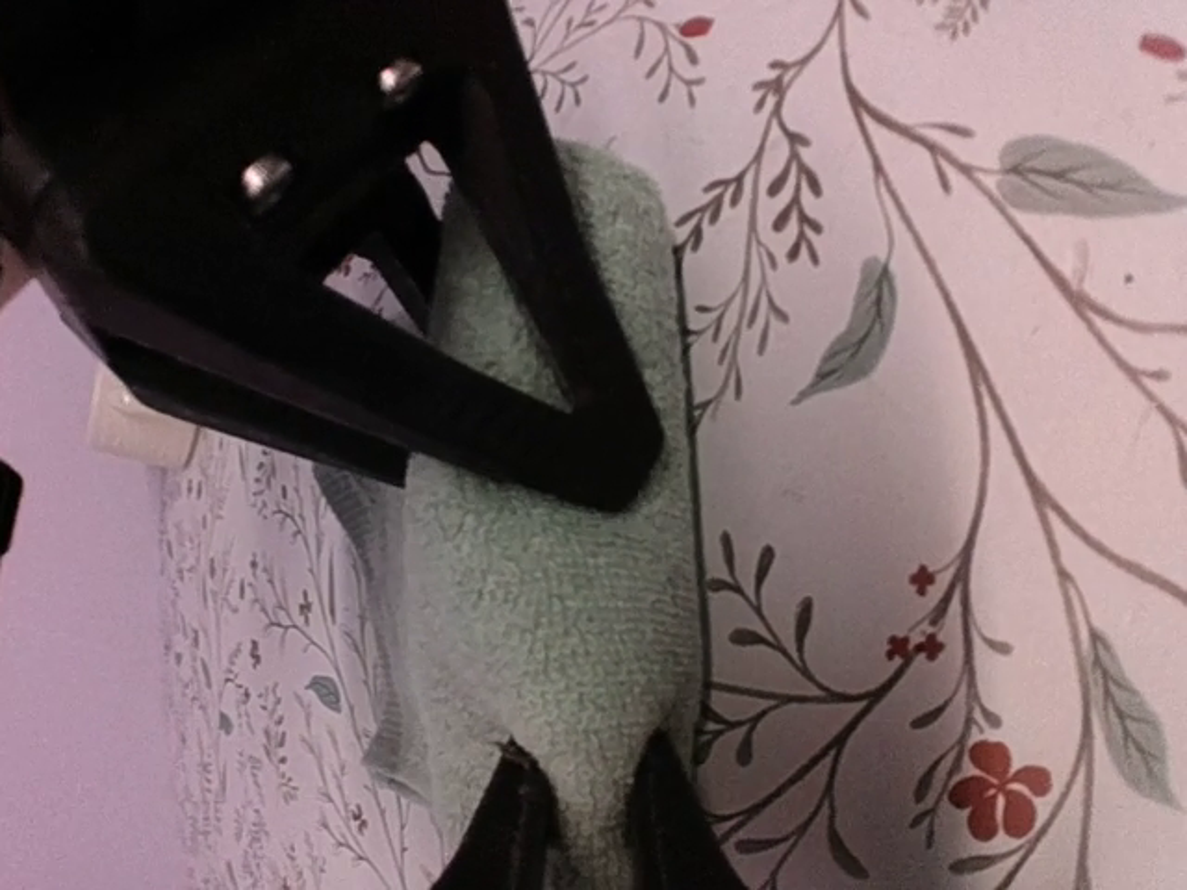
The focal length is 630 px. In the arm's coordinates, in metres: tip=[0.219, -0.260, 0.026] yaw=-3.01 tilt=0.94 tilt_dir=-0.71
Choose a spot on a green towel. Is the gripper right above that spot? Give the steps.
Green towel: pixel (542, 616)
Where the gripper would land: (590, 756)
Error right in the picture ≈ 0.009 m, after correcting for the viewing angle (in raw pixels, the point is left of the landing spot)
Error up in the picture ≈ 0.026 m
Picture right, in the arm's axes = (cos(yaw), sin(yaw)) = (cos(-3.01), sin(-3.01)) = (-0.991, -0.131)
Picture up, in the arm's axes = (-sin(yaw), cos(yaw)) = (0.131, -0.991)
Move = error right · picture right + error up · picture up = 0.009 · (-0.991, -0.131) + 0.026 · (0.131, -0.991) = (-0.006, -0.027) m
New position = tip + move = (0.219, -0.260) + (-0.006, -0.027) = (0.213, -0.287) m
Length of the move = √((-0.006)² + (-0.027)²) = 0.028 m
Lined up (within 0.02 m)? 0.028 ≥ 0.02, so no
